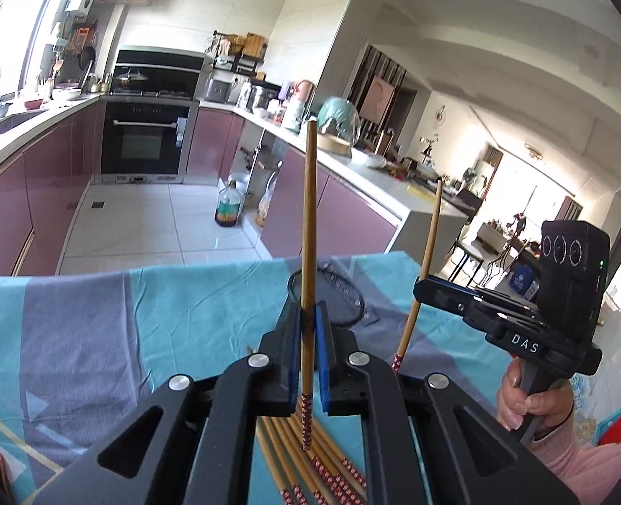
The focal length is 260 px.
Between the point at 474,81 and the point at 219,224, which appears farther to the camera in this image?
the point at 474,81

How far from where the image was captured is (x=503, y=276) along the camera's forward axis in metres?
3.148

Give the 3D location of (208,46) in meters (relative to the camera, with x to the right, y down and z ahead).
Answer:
(-0.990, -1.991, 1.758)

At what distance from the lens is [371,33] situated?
7.463 ft

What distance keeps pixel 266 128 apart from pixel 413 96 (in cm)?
335.6

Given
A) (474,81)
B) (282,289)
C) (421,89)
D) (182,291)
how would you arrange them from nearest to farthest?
(182,291)
(282,289)
(474,81)
(421,89)

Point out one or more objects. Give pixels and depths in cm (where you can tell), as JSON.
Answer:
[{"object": "chopstick", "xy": [309, 225]}, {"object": "desk", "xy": [94, 330], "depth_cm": 20.6}]

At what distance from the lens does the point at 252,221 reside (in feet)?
5.763

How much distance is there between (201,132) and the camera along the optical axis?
6.210 ft

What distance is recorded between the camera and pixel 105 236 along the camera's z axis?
4.063 ft

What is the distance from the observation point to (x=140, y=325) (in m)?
0.245

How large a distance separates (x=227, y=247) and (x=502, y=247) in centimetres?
438.9

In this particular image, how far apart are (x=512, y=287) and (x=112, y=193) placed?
481.6 centimetres

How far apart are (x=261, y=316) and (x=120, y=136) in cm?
211.9

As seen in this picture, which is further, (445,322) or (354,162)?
(354,162)

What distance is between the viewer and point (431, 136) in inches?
159.27

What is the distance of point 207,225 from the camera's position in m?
1.728

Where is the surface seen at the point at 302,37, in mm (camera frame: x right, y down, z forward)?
(-61, -1783, 1586)
